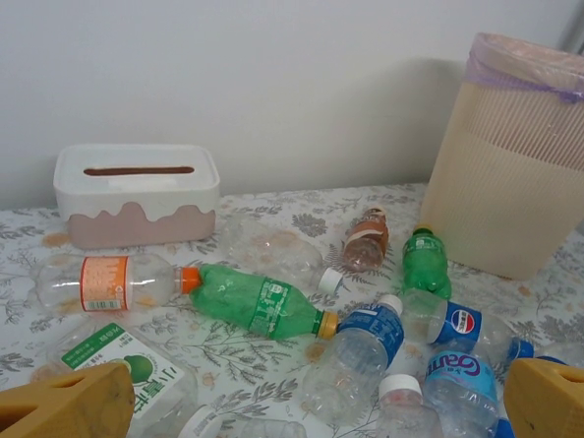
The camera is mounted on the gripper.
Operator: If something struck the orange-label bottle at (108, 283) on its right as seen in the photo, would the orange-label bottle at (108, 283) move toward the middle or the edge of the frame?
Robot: the edge
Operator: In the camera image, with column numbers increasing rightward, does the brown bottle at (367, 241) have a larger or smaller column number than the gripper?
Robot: larger
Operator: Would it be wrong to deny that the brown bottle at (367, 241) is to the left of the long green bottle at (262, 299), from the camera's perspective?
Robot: no
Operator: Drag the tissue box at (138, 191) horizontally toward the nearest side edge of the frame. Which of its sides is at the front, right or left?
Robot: left
